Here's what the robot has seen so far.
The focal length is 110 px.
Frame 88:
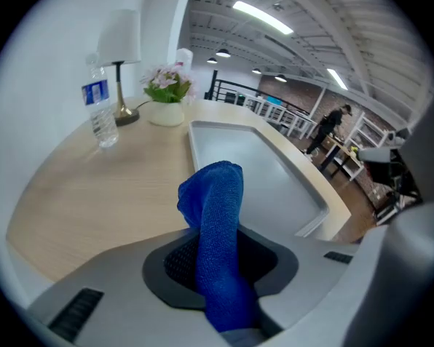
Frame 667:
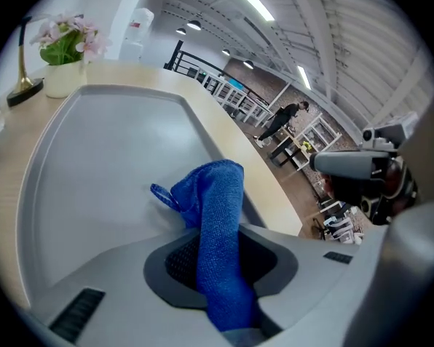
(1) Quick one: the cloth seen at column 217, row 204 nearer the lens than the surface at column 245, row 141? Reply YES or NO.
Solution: YES
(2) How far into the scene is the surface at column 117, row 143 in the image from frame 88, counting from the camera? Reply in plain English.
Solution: The camera is separated from the surface at column 117, row 143 in the image from frame 88 by 22.8 centimeters.
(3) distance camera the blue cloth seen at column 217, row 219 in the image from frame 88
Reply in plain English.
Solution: The blue cloth seen at column 217, row 219 in the image from frame 88 lies at roughly 8.3 centimeters from the camera.
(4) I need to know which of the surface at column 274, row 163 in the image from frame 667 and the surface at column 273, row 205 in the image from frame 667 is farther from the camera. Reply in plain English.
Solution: Of the surface at column 274, row 163 in the image from frame 667 and the surface at column 273, row 205 in the image from frame 667, the camera is farther from the surface at column 274, row 163 in the image from frame 667.
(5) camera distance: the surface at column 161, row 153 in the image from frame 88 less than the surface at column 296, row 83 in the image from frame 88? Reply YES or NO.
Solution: YES
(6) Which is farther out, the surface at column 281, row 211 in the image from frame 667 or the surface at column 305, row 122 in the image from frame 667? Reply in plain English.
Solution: Of the surface at column 281, row 211 in the image from frame 667 and the surface at column 305, row 122 in the image from frame 667, the camera is farther from the surface at column 305, row 122 in the image from frame 667.
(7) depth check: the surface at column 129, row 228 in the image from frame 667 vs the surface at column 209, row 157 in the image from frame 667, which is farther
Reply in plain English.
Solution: Out of the surface at column 129, row 228 in the image from frame 667 and the surface at column 209, row 157 in the image from frame 667, the one further from the camera is the surface at column 209, row 157 in the image from frame 667.
